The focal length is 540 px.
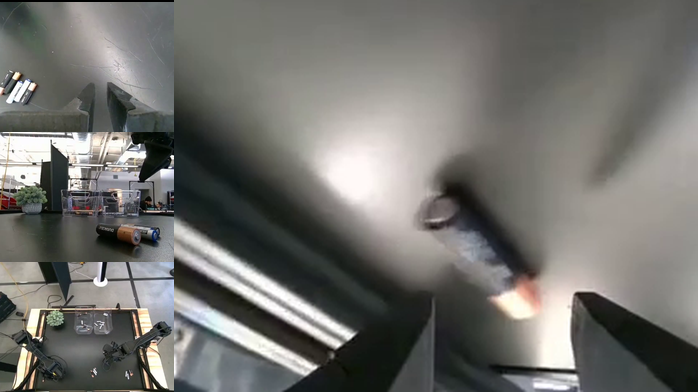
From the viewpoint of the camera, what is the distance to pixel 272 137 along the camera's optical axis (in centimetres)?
12.9

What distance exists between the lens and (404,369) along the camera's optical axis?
0.072 m

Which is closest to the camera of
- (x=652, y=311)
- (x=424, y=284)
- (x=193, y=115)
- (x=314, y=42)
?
(x=314, y=42)

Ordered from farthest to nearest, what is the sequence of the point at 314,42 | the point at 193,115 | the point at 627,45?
the point at 193,115 > the point at 314,42 > the point at 627,45

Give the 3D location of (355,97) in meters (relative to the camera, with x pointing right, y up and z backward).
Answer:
(-0.016, 0.020, -0.108)

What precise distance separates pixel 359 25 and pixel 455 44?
0.017 metres

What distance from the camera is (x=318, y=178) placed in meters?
0.139

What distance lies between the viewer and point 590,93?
0.088 m

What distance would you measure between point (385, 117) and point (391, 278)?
3.04 inches

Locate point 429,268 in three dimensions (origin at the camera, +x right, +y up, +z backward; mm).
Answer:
(-2, -22, -164)

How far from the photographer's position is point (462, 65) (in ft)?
0.301

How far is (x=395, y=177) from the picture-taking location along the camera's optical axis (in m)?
0.128

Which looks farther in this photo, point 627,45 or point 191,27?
point 191,27

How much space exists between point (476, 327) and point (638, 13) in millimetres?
146

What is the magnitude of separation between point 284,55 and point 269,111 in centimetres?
2.1

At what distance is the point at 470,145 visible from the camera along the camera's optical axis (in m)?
0.110

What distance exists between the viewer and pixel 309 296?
158 mm

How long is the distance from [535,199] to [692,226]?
33 mm

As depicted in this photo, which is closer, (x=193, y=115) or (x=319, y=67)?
(x=319, y=67)

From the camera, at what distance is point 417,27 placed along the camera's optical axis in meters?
0.088

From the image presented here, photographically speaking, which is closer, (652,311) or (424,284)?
(652,311)

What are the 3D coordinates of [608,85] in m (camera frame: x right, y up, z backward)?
(0.027, 0.018, -0.085)
